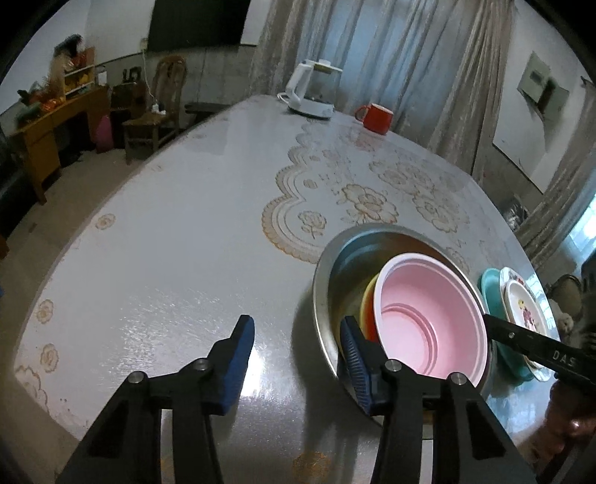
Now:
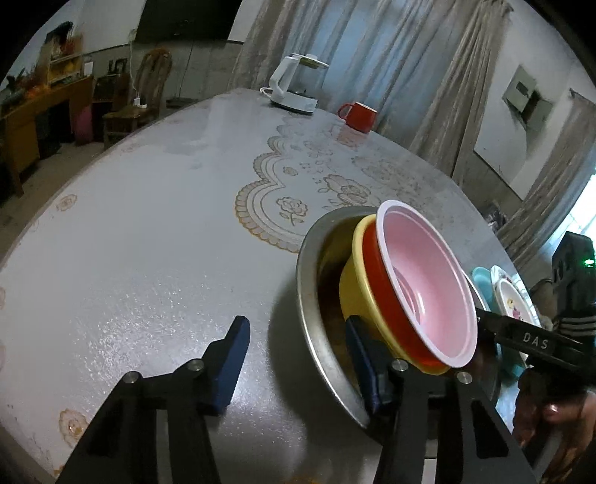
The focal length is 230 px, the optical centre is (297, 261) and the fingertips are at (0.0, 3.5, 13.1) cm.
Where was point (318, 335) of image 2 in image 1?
[328, 340]
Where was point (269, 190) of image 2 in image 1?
[291, 205]
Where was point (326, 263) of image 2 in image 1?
[339, 275]
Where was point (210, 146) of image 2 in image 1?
[232, 160]
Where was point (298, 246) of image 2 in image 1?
[317, 257]
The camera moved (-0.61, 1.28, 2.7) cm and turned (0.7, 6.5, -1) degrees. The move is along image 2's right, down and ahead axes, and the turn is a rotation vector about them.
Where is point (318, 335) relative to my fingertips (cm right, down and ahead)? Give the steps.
Same point in image 1: (328, 340)
Lens distortion: too large to triangulate
Depth ≈ 8.7 cm
Right of the camera = (x - centre x) * depth / focal length = (318 - 297) * 8.7 / 230 = 0.8 cm
Down from the camera = (y - centre y) * depth / focal length = (335 - 261) * 8.7 / 230 = 2.8 cm
Offset = (right, down, depth) - fingertips = (0.8, 2.8, 8.7) - (0.0, 3.5, 13.1) = (0.8, -0.7, -4.4) cm
Between the fingers? maybe
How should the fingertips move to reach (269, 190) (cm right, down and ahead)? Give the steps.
Same point in image 1: (291, 205)
Lens distortion: too large to triangulate
Depth ≈ 23.5 cm
Right of the camera ≈ -3.0 cm
Down from the camera ≈ -7.5 cm
Offset = (right, down, depth) - fingertips = (-3.0, -7.5, 23.5) - (0.0, 3.5, 13.1) = (-3.0, -11.0, 10.4) cm
Between the fingers? no
